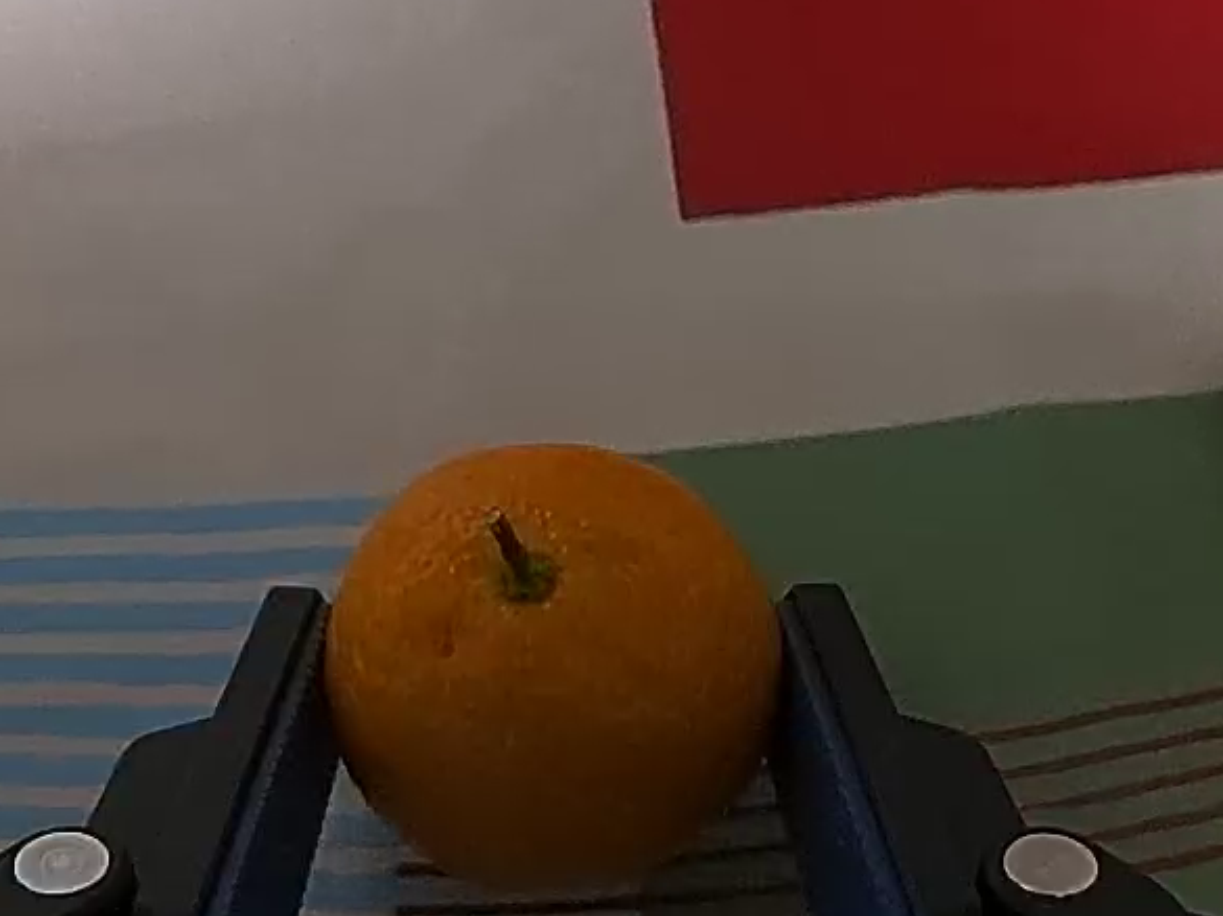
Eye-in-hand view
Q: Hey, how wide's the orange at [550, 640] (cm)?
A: 4 centimeters.
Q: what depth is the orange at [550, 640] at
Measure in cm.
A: 10 centimeters.
